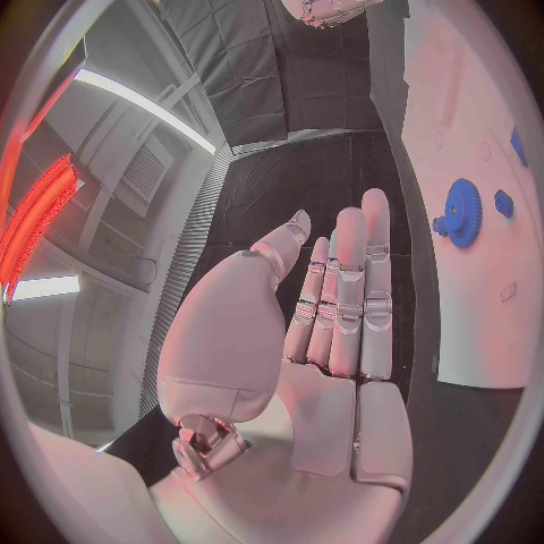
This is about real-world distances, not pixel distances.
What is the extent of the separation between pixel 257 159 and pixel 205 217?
2.103ft

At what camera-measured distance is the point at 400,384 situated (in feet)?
1.415

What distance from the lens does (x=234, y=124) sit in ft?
3.663

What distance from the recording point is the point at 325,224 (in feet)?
2.543

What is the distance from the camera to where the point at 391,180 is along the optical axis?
674 mm

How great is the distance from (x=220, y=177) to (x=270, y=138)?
628 mm

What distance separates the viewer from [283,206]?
0.936 metres

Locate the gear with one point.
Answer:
(461, 209)

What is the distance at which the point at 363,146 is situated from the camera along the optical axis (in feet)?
2.671

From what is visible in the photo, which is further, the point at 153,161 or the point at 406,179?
the point at 153,161

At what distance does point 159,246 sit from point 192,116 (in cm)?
194.9

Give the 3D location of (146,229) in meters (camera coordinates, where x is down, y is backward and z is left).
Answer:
(-0.433, -1.505, 1.591)

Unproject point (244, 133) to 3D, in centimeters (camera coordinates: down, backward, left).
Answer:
(-102.2, -117.9, 28.0)

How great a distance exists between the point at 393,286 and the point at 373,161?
0.641m

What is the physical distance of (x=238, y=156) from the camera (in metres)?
1.446

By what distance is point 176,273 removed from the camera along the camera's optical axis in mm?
1222

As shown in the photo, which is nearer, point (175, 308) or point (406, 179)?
point (406, 179)

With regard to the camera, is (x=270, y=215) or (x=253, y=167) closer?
(x=270, y=215)
